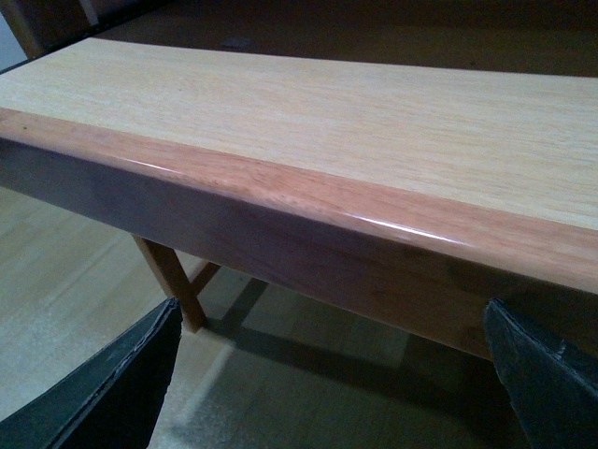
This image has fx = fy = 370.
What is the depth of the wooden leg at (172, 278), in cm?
79.5
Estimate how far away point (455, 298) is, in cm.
10.9
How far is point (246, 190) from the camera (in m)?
0.125
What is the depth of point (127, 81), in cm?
25.5
